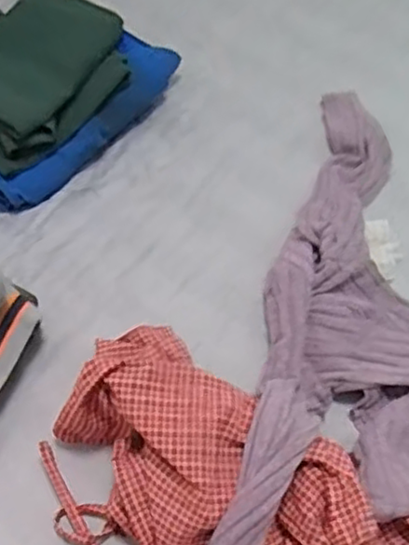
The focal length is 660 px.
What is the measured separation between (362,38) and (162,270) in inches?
21.32

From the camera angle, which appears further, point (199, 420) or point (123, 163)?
point (123, 163)

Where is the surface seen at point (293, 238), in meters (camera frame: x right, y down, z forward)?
(0.106, -0.034, 0.867)

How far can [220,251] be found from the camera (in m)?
0.887

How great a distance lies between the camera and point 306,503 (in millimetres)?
621

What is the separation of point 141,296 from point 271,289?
0.161m

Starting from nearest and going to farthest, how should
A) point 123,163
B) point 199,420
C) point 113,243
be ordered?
point 199,420
point 113,243
point 123,163

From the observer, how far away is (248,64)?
1.164 meters

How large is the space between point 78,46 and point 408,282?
21.71 inches

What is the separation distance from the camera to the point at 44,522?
65.8 cm

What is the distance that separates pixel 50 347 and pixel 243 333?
0.794ft

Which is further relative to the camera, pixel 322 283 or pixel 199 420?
pixel 322 283

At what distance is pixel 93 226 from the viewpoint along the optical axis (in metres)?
0.924

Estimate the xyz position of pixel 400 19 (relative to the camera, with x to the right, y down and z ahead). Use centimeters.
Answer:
(28.9, -36.9, 118.7)

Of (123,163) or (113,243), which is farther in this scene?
(123,163)

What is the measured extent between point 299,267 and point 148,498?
0.335m

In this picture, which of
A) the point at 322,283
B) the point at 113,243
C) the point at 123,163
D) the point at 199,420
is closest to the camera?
the point at 199,420

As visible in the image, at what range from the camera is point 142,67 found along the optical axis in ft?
3.374

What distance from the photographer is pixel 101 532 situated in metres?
0.653

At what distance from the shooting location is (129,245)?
898mm

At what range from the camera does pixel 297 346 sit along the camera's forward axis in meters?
0.774

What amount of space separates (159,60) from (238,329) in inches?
17.17

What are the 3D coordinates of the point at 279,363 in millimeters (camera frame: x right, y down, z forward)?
(84, 105, 756)
